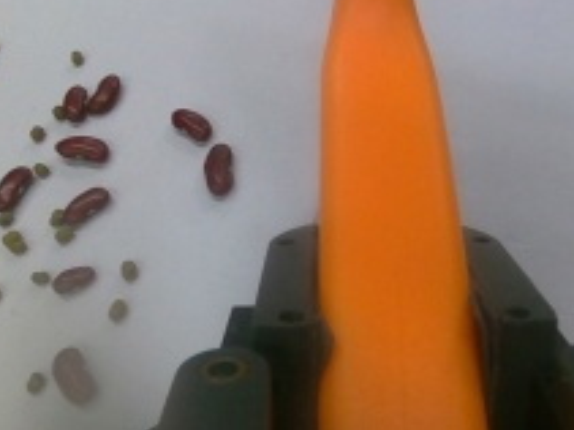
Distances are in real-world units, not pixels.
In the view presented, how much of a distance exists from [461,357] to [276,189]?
113 mm

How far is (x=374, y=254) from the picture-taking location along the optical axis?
0.08m

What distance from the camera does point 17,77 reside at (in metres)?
0.22

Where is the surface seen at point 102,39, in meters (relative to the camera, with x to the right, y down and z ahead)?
(-0.068, -0.064, 0.225)

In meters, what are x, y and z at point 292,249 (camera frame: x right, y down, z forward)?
(0.001, 0.006, 0.099)

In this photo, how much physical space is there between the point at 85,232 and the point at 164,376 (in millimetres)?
54

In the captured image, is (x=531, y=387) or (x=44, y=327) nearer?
(x=531, y=387)

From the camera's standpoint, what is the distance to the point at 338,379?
75 millimetres

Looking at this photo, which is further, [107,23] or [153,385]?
[107,23]

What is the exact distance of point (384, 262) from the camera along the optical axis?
0.252 ft

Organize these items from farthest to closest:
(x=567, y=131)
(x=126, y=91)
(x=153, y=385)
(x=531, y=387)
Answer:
(x=126, y=91) → (x=567, y=131) → (x=153, y=385) → (x=531, y=387)

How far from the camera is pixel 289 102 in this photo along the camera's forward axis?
19.7cm

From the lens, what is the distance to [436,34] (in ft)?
0.67

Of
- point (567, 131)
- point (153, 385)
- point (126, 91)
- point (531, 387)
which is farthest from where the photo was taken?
point (126, 91)

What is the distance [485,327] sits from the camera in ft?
0.24

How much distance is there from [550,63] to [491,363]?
0.15 metres

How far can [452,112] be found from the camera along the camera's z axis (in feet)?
0.61

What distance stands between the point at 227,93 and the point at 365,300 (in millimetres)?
139

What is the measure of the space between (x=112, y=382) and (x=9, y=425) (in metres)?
0.03

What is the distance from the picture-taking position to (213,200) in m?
0.18

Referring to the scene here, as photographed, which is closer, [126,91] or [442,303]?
[442,303]

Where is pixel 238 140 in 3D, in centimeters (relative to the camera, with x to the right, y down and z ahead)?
(-1.5, -2.4, 19.2)
